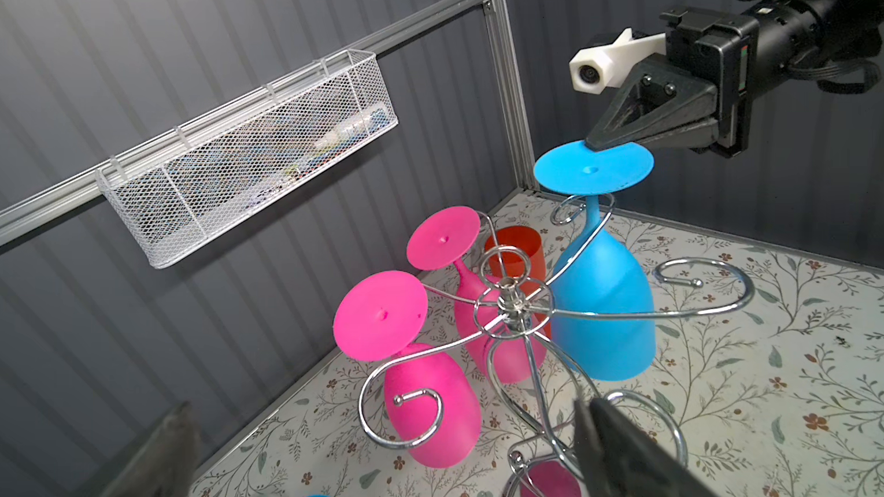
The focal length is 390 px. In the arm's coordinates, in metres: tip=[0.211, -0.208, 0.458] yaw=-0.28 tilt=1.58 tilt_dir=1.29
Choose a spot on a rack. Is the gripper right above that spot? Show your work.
Rack: at (230, 171)
Spot straight below the gripper: below the image
Error right in the image ≈ -0.213 m
Error up in the image ≈ 0.396 m
Image right, in the arm's axes = (cos(yaw), sin(yaw)) = (cos(-0.28), sin(-0.28)) = (0.961, -0.276)
Image up, in the arm's axes = (-sin(yaw), cos(yaw)) = (0.276, 0.961)
Move = error right × image right + error up × image up = -0.213 × (0.961, -0.276) + 0.396 × (0.276, 0.961) = (-0.095, 0.439) m
Goal = tip + move = (0.211, -0.208) + (-0.095, 0.439) = (0.116, 0.231) m
Length of the move = √((-0.095)² + 0.439²) = 0.449 m
Lined up (within 0.02 m)? 0.449 ≥ 0.02, so no
